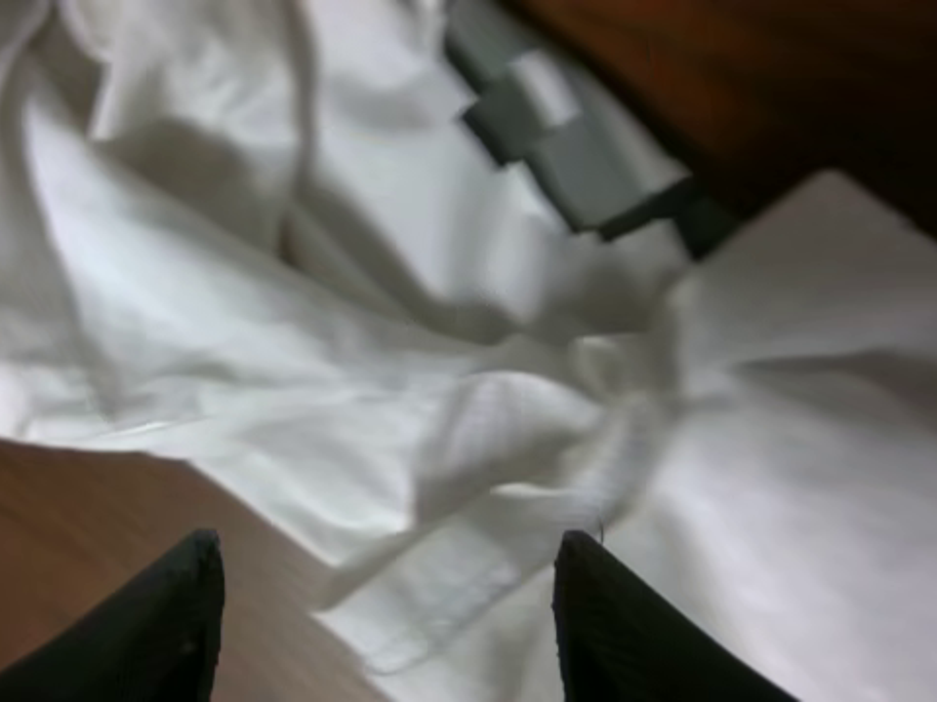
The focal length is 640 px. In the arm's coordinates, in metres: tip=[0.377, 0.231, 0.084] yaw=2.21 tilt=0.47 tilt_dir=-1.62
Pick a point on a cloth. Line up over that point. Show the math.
Cloth: pixel (198, 260)
Where the gripper would land: (511, 427)
Offset right in the image ≈ -0.074 m
Offset up in the image ≈ 0.048 m
Image right, in the arm's axes = (cos(yaw), sin(yaw)) = (cos(2.21), sin(2.21)) = (-0.597, 0.803)
Image up, in the arm's axes = (-sin(yaw), cos(yaw)) = (-0.803, -0.597)
Move = offset right × image right + offset up × image up = -0.074 × (-0.597, 0.803) + 0.048 × (-0.803, -0.597) = (0.006, -0.088) m
Target = tip + move = (0.377, 0.231) + (0.006, -0.088) = (0.383, 0.143) m
Length of the move = √(0.006² + (-0.088)²) = 0.088 m
Lined up already (within 0.02 m)? 0.088 ≥ 0.02, so no
